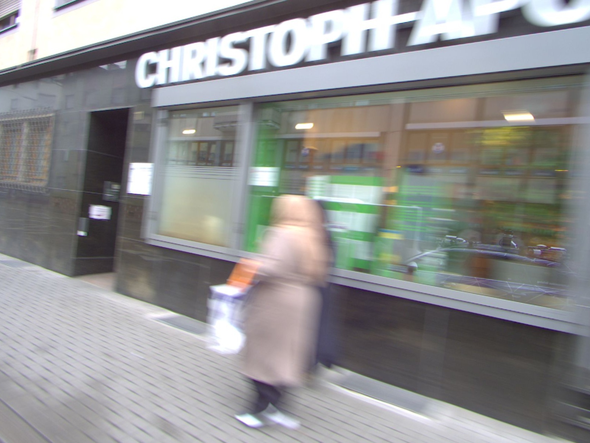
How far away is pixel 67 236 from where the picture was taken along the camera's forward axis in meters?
6.60

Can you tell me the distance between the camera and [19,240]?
25.5 feet

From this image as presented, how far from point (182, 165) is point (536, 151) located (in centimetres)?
460

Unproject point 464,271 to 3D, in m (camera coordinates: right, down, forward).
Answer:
(1.74, 0.50, 3.62)

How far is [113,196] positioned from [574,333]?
718cm

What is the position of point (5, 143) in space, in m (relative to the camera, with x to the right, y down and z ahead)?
(-6.51, -1.69, 8.56)

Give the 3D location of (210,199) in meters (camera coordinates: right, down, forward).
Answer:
(-1.07, -0.27, 4.69)

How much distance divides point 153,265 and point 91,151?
2756 millimetres

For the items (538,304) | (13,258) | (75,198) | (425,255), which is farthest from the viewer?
(13,258)

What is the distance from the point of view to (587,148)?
2.56 m

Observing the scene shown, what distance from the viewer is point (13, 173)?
315 inches

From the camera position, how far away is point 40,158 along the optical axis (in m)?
7.34

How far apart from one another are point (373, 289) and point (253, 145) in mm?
2158

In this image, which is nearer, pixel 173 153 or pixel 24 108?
pixel 173 153

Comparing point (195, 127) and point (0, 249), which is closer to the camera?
point (195, 127)

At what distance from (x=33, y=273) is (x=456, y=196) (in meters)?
7.49

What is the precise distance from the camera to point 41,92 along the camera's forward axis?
24.9 feet

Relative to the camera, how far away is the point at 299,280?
7.80 feet

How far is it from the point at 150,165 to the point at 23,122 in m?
4.56

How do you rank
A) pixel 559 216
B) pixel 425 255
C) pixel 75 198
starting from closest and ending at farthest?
pixel 559 216 < pixel 425 255 < pixel 75 198

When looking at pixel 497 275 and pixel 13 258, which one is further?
pixel 13 258

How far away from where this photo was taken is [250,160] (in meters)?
4.41

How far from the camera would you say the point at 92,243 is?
22.2 feet
